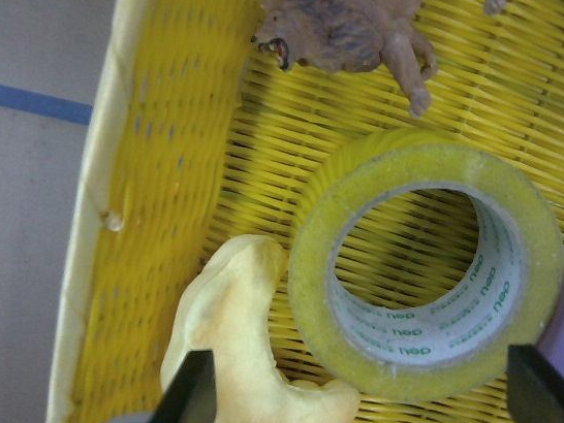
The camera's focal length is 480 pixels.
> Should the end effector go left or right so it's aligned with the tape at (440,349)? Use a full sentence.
The lateral correction needed for the tape at (440,349) is to the right.
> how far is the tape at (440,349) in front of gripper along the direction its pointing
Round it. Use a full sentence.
To be level with the tape at (440,349), the gripper must still advance 0.05m.
